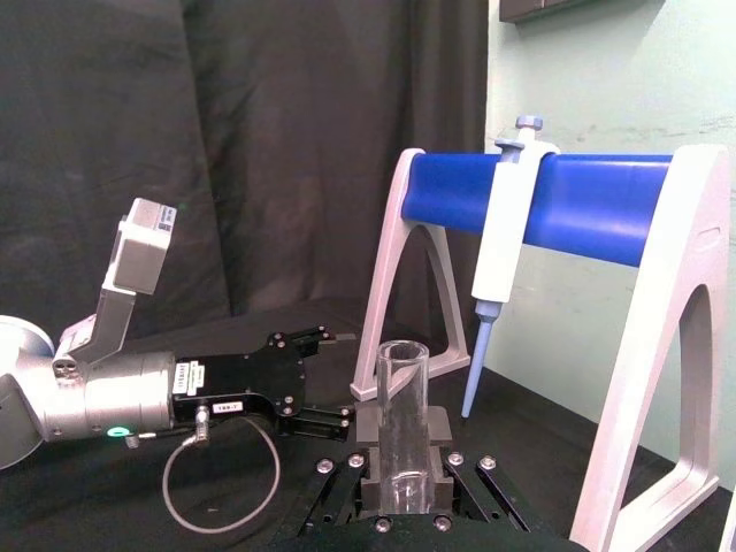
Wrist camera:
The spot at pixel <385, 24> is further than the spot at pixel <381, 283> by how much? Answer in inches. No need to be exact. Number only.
10
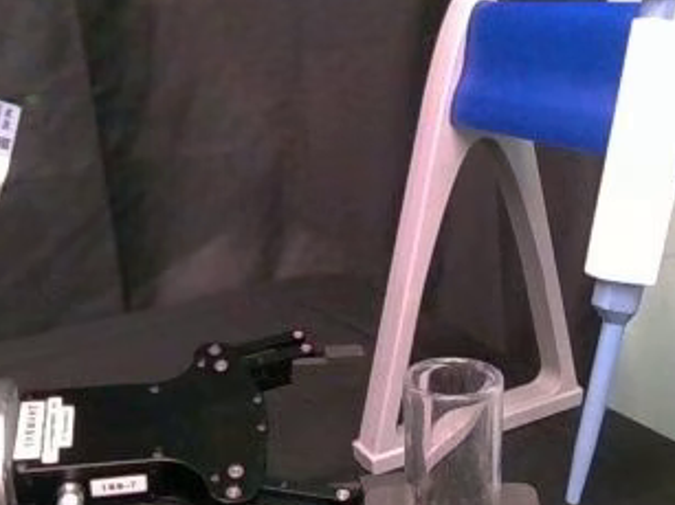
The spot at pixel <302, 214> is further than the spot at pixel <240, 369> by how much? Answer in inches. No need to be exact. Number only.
19
